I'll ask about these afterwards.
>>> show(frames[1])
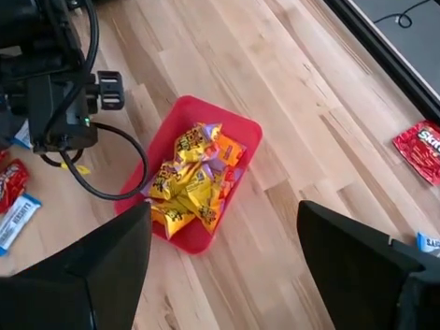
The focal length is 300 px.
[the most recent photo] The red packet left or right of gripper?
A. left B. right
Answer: B. right
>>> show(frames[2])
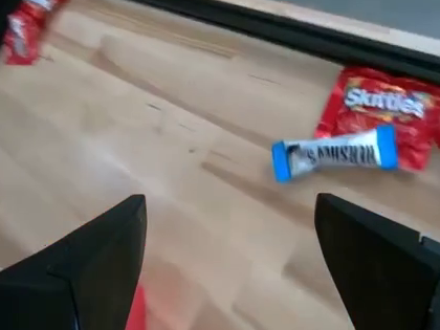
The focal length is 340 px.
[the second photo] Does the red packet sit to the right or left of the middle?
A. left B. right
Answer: B. right
